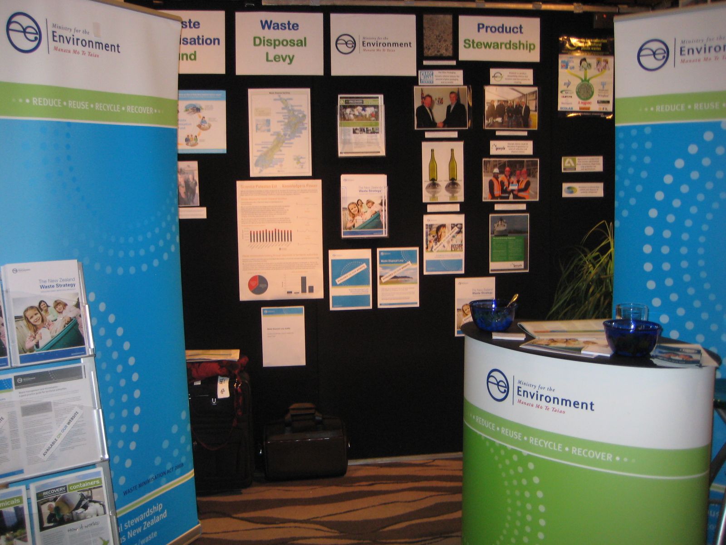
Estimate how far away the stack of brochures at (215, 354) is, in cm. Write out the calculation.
Endpoints: (185, 355), (239, 355)
Actual size ≈ 32.2 cm
Size in the image = 239 − 185 = 54 px
Focal length ≈ 540 px
Distance = focal length × actual size / size in the image = 540 × 32.2 / 54 = 322.0 cm
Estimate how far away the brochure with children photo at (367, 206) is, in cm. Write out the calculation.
Endpoints: (363, 174), (363, 237)
Actual size ≈ 39.0 cm
Size in the image = 237 − 174 = 63 px
Distance = focal length × actual size / size in the image = 540 × 39.0 / 63 = 334.3 cm
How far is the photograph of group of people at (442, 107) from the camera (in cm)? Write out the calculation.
Endpoints: (414, 107), (470, 107)
Actual size ≈ 34.7 cm
Size in the image = 470 − 414 = 56 px
Distance = focal length × actual size / size in the image = 540 × 34.7 / 56 = 334.6 cm
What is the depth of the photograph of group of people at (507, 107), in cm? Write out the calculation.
Endpoints: (484, 107), (537, 107)
Actual size ≈ 33.3 cm
Size in the image = 537 − 484 = 53 px
Distance = focal length × actual size / size in the image = 540 × 33.3 / 53 = 339.3 cm
